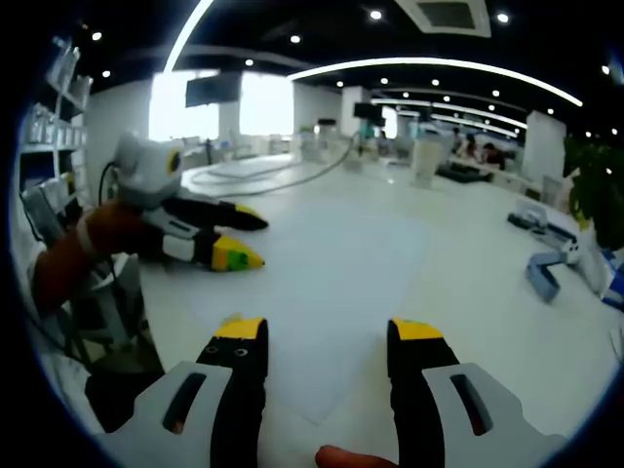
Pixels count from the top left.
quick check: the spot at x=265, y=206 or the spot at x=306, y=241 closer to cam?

It looks like the spot at x=306, y=241 is nearer.

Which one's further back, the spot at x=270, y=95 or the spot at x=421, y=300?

That's the spot at x=270, y=95.

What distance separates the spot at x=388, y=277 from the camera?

Looks like 0.184 m.

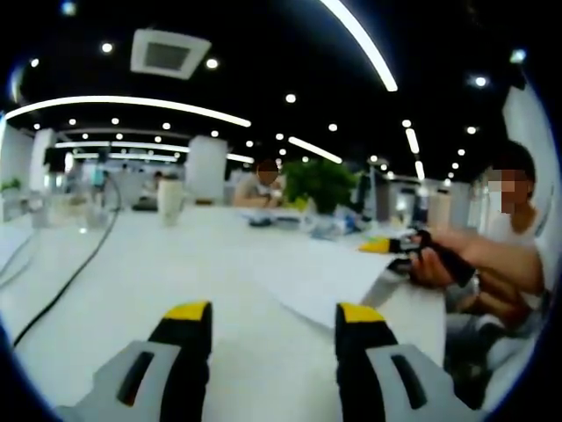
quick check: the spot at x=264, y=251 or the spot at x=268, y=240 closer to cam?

It looks like the spot at x=264, y=251 is nearer.

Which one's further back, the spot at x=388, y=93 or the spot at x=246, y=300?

That's the spot at x=388, y=93.

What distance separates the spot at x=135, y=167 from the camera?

Looks like 4.232 m.

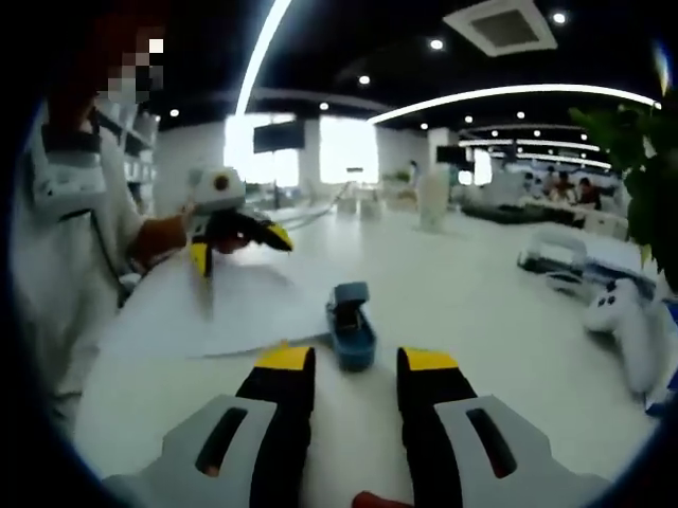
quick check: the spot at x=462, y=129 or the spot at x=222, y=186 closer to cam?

It looks like the spot at x=222, y=186 is nearer.

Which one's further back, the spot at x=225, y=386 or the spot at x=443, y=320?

That's the spot at x=443, y=320.

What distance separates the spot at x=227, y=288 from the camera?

Looks like 0.197 m.

